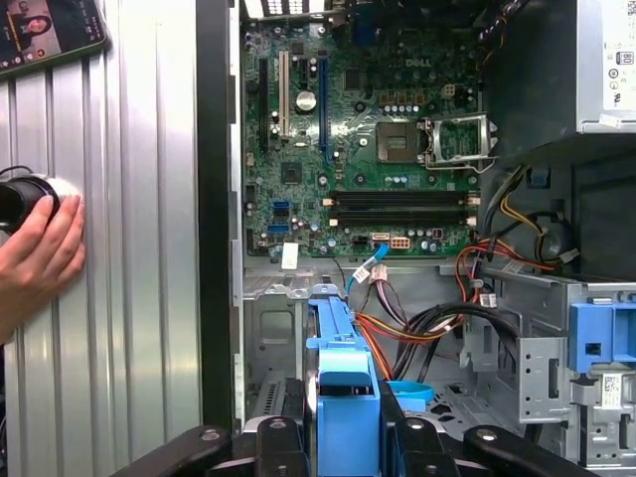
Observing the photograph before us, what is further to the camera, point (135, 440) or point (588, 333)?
point (135, 440)

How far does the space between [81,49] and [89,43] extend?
0.035 ft

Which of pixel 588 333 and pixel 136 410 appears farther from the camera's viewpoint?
pixel 136 410

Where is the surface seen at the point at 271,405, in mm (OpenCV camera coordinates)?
(-42, 147, 355)

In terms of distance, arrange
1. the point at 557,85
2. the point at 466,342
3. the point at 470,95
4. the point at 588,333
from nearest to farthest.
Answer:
1. the point at 588,333
2. the point at 557,85
3. the point at 466,342
4. the point at 470,95

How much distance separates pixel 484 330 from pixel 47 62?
0.526 metres

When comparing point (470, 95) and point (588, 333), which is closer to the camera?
point (588, 333)

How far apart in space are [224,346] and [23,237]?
25.2 cm

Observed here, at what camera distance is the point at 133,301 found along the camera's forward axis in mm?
428

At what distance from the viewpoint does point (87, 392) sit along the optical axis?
429mm

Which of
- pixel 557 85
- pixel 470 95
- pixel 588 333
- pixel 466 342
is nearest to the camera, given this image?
pixel 588 333

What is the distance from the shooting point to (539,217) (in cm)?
42.5

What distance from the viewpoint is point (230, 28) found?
0.254m

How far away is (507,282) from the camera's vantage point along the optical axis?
35.5 cm

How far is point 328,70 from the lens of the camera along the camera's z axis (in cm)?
40.7

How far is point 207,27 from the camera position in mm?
250

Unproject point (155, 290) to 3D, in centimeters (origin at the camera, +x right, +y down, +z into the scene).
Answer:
(-17.8, 5.1, 42.8)

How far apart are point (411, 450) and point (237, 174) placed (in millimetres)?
205

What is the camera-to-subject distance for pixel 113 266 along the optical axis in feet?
1.399

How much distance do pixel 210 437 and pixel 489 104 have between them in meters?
0.410

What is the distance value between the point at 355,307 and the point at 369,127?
190 mm

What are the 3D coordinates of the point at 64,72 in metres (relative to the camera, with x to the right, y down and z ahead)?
(-0.275, -0.186, 0.420)

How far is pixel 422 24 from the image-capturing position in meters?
0.359
